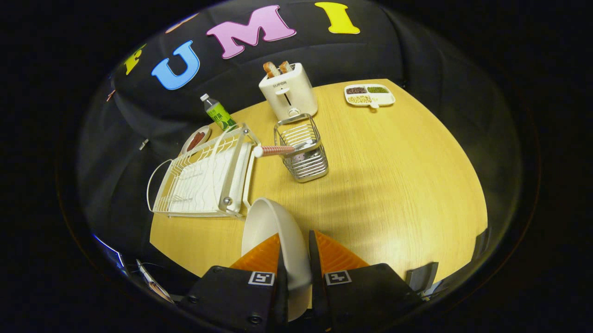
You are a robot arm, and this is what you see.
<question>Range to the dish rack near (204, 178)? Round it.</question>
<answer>Maybe 41 centimeters.</answer>
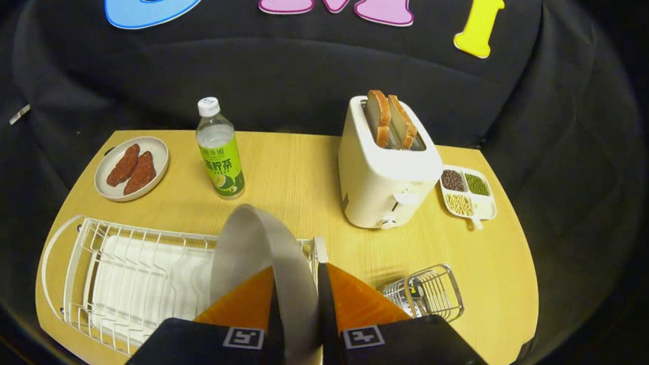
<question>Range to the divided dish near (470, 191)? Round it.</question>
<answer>Maybe 48 centimeters.</answer>
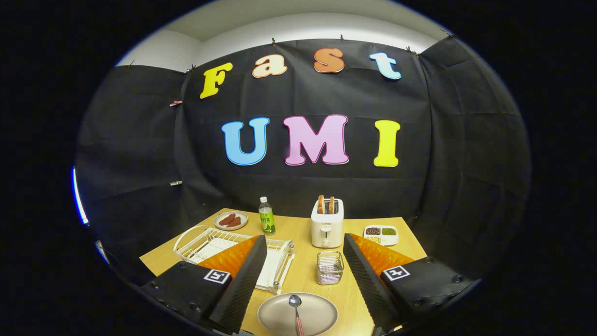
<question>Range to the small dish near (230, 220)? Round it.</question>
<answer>Maybe 77 centimeters.</answer>
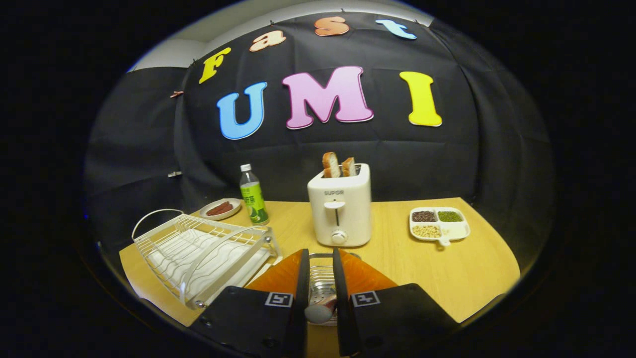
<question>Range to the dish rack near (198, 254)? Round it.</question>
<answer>Maybe 29 centimeters.</answer>
